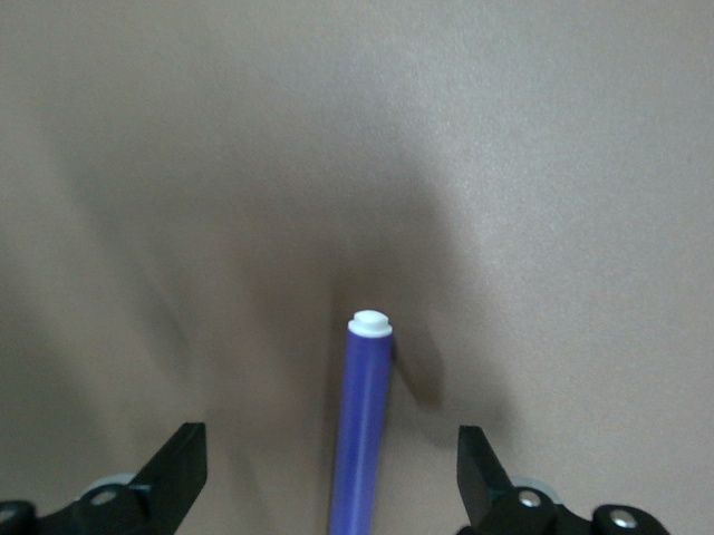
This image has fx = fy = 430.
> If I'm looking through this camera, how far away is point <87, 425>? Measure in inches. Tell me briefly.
Maybe 6.5 inches.
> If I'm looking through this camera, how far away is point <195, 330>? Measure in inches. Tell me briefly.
Maybe 6.1 inches.
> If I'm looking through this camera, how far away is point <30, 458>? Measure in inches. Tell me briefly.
Maybe 6.7 inches.
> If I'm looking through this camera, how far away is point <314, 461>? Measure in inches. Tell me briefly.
Maybe 6.3 inches.
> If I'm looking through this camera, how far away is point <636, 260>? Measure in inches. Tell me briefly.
Maybe 5.5 inches.
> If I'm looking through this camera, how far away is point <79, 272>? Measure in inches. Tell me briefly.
Maybe 6.0 inches.
